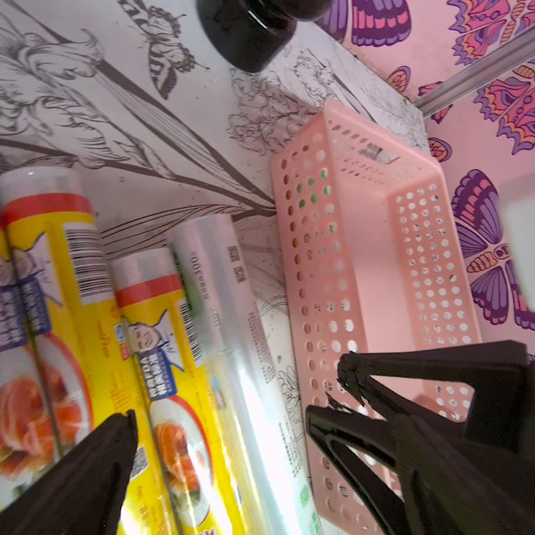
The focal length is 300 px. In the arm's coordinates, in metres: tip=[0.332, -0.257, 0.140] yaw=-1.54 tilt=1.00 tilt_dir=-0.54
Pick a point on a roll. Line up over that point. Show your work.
Roll: pixel (246, 387)
Going straight down, the gripper lands at: (156, 406)
Offset right in the image ≈ 0.053 m
Offset up in the image ≈ 0.007 m
Image right, in the arm's axes = (cos(yaw), sin(yaw)) = (cos(-1.54), sin(-1.54)) = (0.031, -1.000)
Image up, in the arm's axes = (-sin(yaw), cos(yaw)) = (1.000, 0.031)
Move = offset right × image right + offset up × image up = 0.053 × (0.031, -1.000) + 0.007 × (1.000, 0.031) = (0.009, -0.053) m
Target = tip + move = (0.332, -0.257) + (0.009, -0.053) = (0.341, -0.310) m
Length of the move = √(0.009² + (-0.053)²) = 0.054 m
Lined up before the move (within 0.02 m)? 0.054 ≥ 0.02, so no
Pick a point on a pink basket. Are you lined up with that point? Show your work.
Pink basket: pixel (374, 268)
Going straight down, the gripper lands at: (156, 406)
Offset right in the image ≈ 0.283 m
Offset up in the image ≈ 0.133 m
Image right, in the arm's axes = (cos(yaw), sin(yaw)) = (cos(-1.54), sin(-1.54)) = (0.031, -1.000)
Image up, in the arm's axes = (-sin(yaw), cos(yaw)) = (1.000, 0.031)
Move = offset right × image right + offset up × image up = 0.283 × (0.031, -1.000) + 0.133 × (1.000, 0.031) = (0.142, -0.279) m
Target = tip + move = (0.332, -0.257) + (0.142, -0.279) = (0.474, -0.536) m
Length of the move = √(0.142² + (-0.279)²) = 0.313 m
Lined up (within 0.02 m)? 0.313 ≥ 0.02, so no
